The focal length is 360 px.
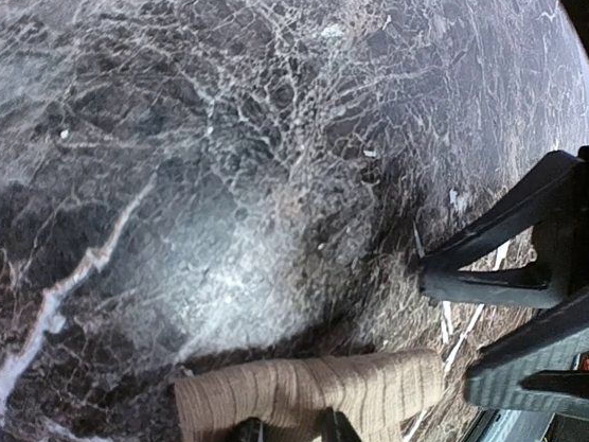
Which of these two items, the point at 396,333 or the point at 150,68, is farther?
the point at 396,333

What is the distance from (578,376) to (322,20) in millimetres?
138

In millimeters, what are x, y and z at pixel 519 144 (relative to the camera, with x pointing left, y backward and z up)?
(-144, -200, 50)

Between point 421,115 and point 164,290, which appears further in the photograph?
point 421,115

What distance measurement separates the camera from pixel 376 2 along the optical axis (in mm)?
111

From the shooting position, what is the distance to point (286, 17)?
0.297 feet

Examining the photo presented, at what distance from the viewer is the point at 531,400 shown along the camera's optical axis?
0.08 metres

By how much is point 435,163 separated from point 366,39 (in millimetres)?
58

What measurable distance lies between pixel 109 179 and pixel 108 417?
57mm

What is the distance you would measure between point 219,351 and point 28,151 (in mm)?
66

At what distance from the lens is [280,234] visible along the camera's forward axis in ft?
0.32

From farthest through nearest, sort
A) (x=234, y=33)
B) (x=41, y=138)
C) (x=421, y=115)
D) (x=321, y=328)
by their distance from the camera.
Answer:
(x=421, y=115), (x=321, y=328), (x=234, y=33), (x=41, y=138)

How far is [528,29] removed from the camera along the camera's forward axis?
0.21 metres

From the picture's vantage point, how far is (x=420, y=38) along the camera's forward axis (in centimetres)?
12.7

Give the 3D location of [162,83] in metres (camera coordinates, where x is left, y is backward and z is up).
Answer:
(0.029, -0.074, 0.031)

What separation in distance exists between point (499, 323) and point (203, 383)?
20.6 centimetres

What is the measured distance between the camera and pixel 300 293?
10.3 centimetres

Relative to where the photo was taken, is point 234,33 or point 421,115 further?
point 421,115

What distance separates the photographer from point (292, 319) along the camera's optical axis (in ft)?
0.34

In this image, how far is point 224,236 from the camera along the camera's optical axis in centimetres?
8.7

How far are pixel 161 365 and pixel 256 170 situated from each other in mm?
54

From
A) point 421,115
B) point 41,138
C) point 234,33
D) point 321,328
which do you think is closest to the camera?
point 41,138

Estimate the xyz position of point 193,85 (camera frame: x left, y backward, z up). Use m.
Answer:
(0.023, -0.078, 0.031)
